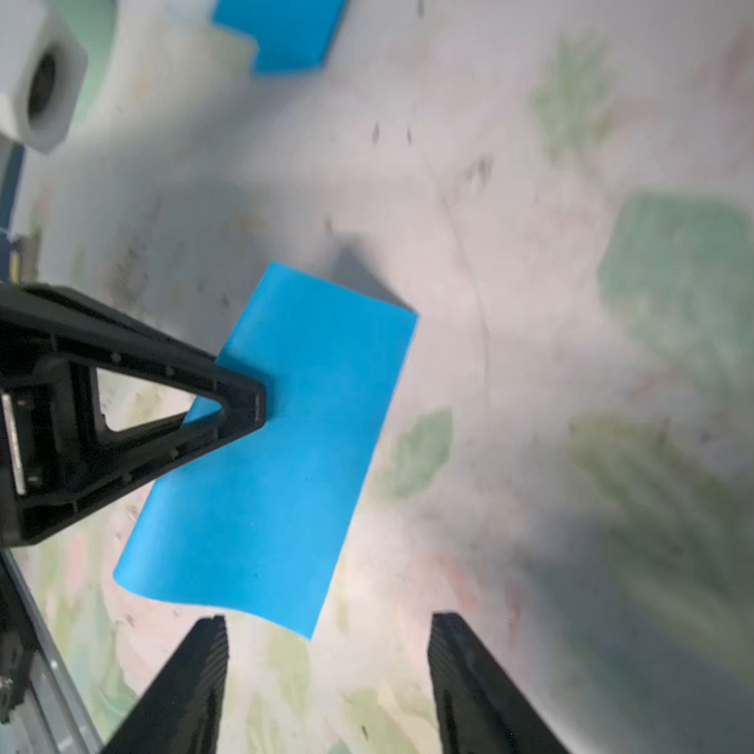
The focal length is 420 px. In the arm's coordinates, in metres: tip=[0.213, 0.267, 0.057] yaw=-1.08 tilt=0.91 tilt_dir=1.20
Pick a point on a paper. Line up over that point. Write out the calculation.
Paper: at (281, 457)
Where the gripper would land: (420, 588)
Error right in the image ≈ -0.037 m
Error up in the image ≈ 0.038 m
Image right, in the arm's axes = (cos(yaw), sin(yaw)) = (cos(-1.08), sin(-1.08)) = (0.471, -0.882)
Image up, in the arm's axes = (-sin(yaw), cos(yaw)) = (0.882, 0.471)
Move = error right × image right + error up × image up = -0.037 × (0.471, -0.882) + 0.038 × (0.882, 0.471) = (0.016, 0.051) m
Goal = tip + move = (0.213, 0.267) + (0.016, 0.051) = (0.229, 0.318) m
Length of the move = √(0.016² + 0.051²) = 0.053 m
Lined up before the move (within 0.02 m)? 0.053 ≥ 0.02, so no
